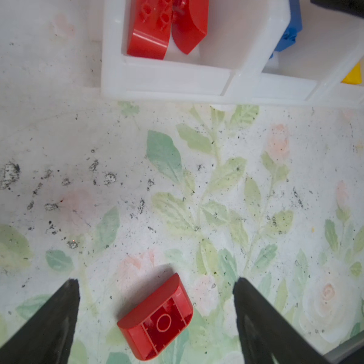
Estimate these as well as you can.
remaining stroke from fingertips to the white containers at column 173, row 82 = 10 cm.
the white containers at column 173, row 82 lateral position vs fingertips = Right by 1 cm.
